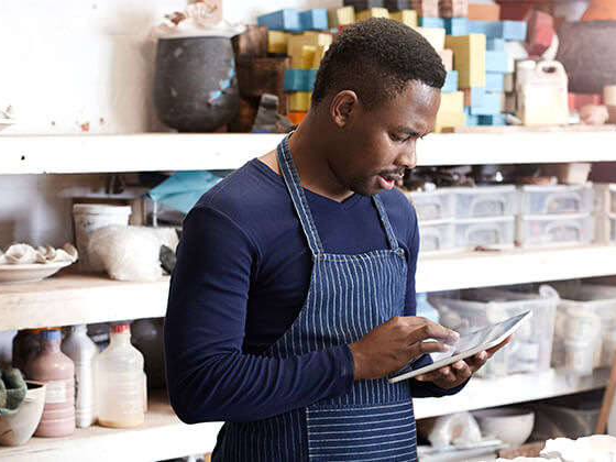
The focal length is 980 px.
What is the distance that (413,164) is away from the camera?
1559mm

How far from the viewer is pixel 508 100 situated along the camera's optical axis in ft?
11.3

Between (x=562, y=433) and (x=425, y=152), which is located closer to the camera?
(x=425, y=152)

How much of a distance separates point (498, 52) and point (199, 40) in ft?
3.50

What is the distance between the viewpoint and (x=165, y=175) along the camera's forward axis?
120 inches

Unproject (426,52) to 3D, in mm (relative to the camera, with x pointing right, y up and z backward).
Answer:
(184, 279, -1528)

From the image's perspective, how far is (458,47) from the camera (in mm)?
3254

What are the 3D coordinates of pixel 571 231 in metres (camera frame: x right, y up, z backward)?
(0.96, 0.00, -3.57)

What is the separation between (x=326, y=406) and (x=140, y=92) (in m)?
1.78

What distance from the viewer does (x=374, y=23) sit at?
5.09 feet

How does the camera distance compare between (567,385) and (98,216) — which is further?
(567,385)

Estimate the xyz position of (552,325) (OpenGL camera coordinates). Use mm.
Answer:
(847, -325, -3382)

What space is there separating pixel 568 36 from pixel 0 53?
2.10 meters

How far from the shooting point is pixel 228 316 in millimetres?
1464

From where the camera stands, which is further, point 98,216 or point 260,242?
point 98,216

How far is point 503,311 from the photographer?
3.30m

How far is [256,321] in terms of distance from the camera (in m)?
1.58

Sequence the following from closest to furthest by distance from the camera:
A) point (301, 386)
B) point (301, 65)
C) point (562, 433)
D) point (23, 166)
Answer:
point (301, 386) → point (23, 166) → point (301, 65) → point (562, 433)

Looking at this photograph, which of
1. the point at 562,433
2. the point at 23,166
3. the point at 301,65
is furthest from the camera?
the point at 562,433

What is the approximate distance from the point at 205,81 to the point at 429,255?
942mm

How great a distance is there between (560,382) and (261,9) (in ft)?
5.43

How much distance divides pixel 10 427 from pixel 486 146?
1.70 meters

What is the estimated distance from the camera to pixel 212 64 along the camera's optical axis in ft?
9.65
